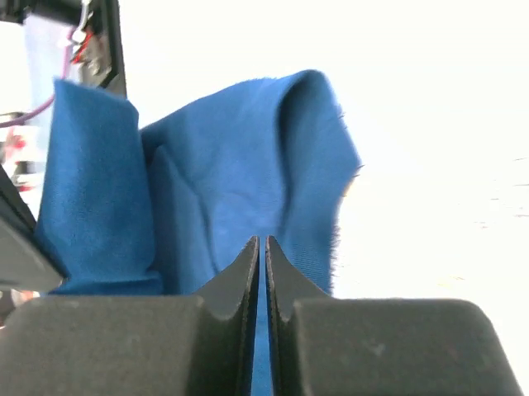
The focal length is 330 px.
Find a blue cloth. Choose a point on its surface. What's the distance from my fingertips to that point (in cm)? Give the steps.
Where the fingertips would meet: pixel (261, 243), depth ≈ 14.9 cm
Blue cloth: pixel (184, 228), depth ≈ 22.6 cm
Ahead = object depth − fingertip depth = 22.6 − 14.9 = 7.7 cm
Right of the fingertips ≈ -5.4 cm
Down from the fingertips ≈ 0.0 cm
Total distance = √(ahead² + right² + down²) = √(7.7² + (-5.4)² + 0.0²) = 9.4 cm
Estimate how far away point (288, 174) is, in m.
0.173
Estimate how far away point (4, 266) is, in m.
0.157
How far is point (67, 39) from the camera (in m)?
0.444
